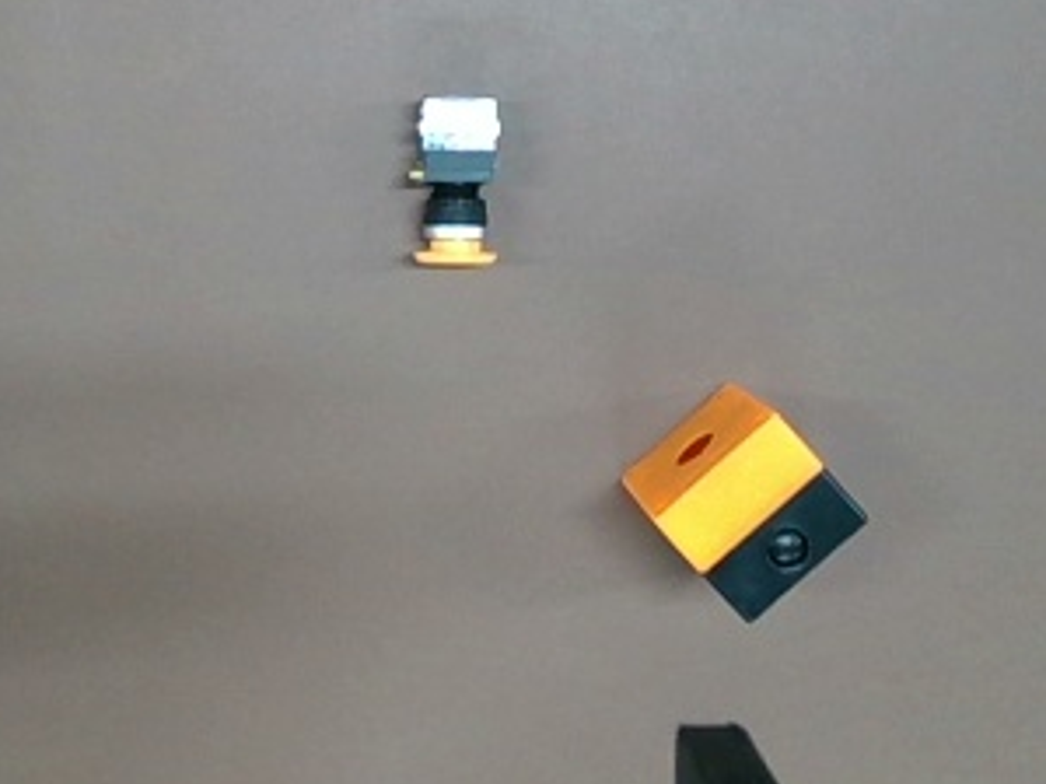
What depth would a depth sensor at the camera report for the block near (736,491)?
58.5 centimetres
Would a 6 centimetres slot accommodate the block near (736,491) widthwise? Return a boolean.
false
